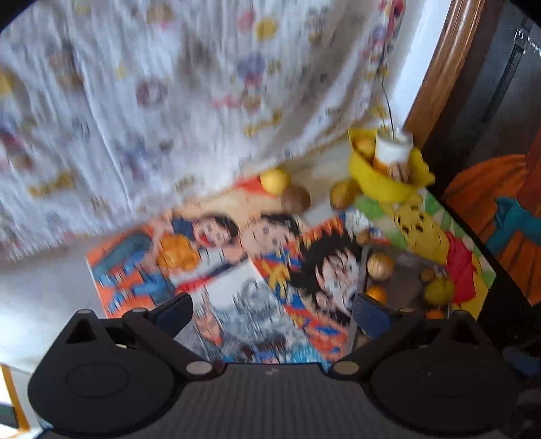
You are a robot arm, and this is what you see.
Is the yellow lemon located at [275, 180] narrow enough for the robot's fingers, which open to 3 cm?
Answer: No.
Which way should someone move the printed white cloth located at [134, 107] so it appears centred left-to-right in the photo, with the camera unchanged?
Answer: Right.
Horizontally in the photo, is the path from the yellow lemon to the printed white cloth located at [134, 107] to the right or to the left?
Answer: Left.
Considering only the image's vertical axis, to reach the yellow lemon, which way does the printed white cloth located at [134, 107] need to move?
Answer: Down.
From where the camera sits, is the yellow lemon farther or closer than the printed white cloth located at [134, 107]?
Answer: Farther.
